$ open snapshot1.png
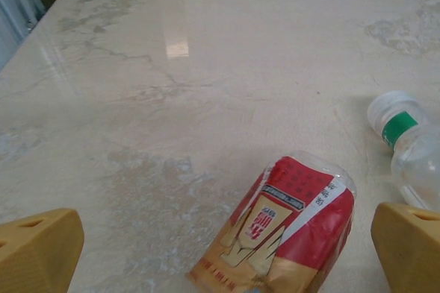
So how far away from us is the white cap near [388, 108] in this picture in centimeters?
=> approximately 24.0 cm
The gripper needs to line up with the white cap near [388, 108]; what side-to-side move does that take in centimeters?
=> right: 13.6 cm
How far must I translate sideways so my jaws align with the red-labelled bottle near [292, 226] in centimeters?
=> right: 3.4 cm
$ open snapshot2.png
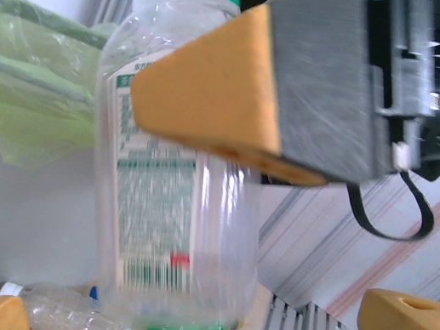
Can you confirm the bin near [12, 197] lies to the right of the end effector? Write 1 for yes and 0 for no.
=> 0
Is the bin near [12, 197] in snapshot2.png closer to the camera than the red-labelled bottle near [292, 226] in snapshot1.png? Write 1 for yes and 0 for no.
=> 0
